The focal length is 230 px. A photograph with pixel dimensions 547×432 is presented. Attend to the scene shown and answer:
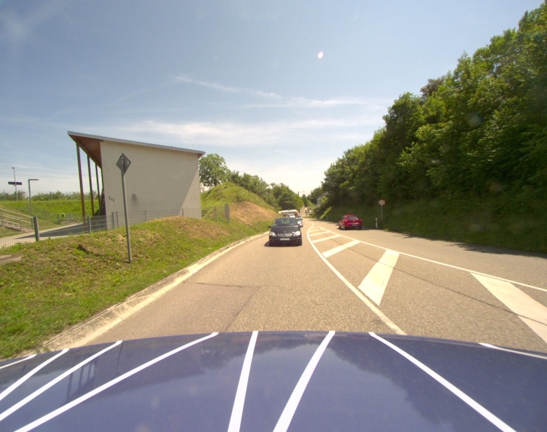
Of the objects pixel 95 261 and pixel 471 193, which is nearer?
pixel 95 261

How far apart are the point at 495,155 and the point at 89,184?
2762 centimetres

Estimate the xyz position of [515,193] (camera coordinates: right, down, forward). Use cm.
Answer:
(1221, -113, 1267)

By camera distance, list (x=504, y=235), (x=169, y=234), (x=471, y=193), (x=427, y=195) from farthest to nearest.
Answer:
(x=427, y=195) → (x=471, y=193) → (x=504, y=235) → (x=169, y=234)

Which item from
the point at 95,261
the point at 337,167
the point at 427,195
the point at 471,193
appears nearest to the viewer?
the point at 95,261

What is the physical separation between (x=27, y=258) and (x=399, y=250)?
13351mm

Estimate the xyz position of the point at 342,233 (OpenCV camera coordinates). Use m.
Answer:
(6.13, 1.64, 21.33)

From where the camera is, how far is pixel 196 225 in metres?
13.7

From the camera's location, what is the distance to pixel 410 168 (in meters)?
22.7

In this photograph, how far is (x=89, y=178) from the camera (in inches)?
675

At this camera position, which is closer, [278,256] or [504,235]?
[278,256]

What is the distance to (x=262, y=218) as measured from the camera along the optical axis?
1186 inches

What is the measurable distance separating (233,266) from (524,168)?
14159mm

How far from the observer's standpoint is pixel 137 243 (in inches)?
289

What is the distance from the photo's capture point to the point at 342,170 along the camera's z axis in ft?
179

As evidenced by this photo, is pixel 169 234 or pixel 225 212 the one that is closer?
pixel 169 234

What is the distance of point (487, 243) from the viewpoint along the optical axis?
11.8 metres

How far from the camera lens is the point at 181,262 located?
7583 mm

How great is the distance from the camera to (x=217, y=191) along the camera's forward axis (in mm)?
36804

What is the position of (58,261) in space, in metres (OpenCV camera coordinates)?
(-5.14, 1.08, 4.97)

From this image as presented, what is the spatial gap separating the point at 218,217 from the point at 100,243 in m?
15.5

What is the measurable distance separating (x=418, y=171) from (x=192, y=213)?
19.5 m

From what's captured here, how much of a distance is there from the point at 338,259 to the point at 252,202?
26.7m
